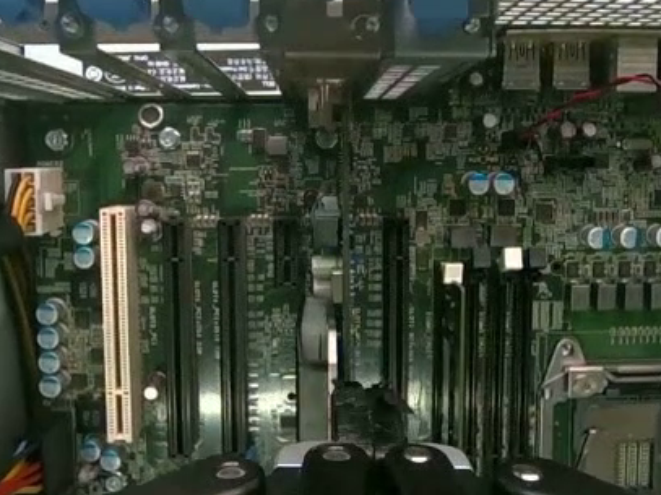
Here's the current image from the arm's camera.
In this image, point (283,309) is behind point (207,10) by roughly 12.8 cm.
The distance between the lens and point (512,15) is 18.4 cm.
From the viewpoint of this photo, point (530,382) is 25.0 cm away.
Relative to the camera, point (362,296) sits at a depth of 24.6 cm.
